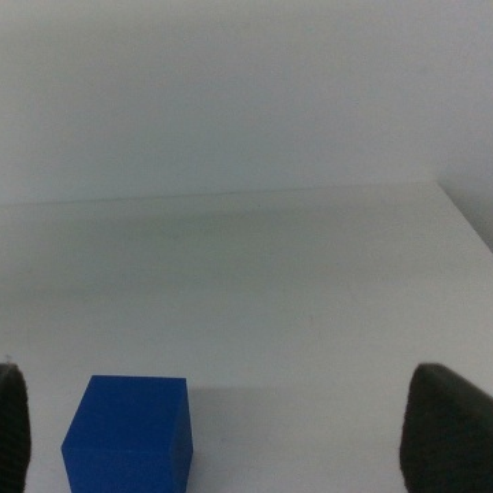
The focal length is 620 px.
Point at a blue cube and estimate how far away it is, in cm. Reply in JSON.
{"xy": [126, 445], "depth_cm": 27.7}
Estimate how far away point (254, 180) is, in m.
0.625
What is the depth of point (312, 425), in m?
0.343
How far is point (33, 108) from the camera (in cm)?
60.0
